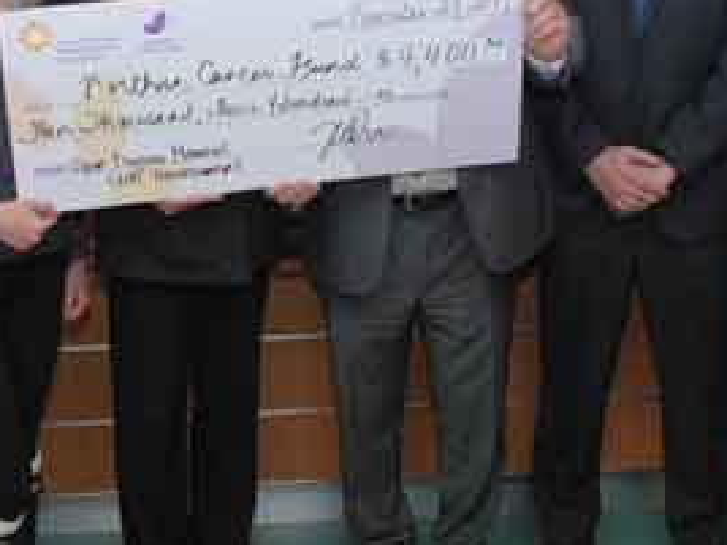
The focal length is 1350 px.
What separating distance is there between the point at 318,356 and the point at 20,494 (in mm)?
1041

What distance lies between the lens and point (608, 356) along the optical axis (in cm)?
278

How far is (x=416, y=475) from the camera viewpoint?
132 inches

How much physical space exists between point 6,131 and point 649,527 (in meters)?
1.87

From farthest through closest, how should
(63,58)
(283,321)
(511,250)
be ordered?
(283,321), (511,250), (63,58)

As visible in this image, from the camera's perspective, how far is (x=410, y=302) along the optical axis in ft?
8.67

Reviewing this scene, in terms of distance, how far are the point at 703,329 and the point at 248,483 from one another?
95cm

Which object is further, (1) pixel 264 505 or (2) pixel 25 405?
(1) pixel 264 505

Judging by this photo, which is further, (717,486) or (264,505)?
(264,505)

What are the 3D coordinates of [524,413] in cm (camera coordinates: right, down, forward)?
(39, 34, 334)

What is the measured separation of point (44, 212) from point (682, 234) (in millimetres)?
1223

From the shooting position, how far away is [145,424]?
100 inches

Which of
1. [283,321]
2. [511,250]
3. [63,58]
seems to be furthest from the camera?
[283,321]

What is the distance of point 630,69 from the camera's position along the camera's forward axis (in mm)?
2580

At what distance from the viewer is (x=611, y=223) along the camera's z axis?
2.68m

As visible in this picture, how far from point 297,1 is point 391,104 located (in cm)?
26

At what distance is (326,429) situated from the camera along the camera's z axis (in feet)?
10.8

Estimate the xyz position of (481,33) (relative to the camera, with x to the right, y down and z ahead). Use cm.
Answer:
(21, -42, 237)

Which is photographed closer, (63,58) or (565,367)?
(63,58)

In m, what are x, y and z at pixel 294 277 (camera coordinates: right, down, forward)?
(-0.17, 0.01, 3.23)

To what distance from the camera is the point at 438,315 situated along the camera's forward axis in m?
2.67

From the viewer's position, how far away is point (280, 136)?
7.71 ft

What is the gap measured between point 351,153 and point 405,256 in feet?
0.98
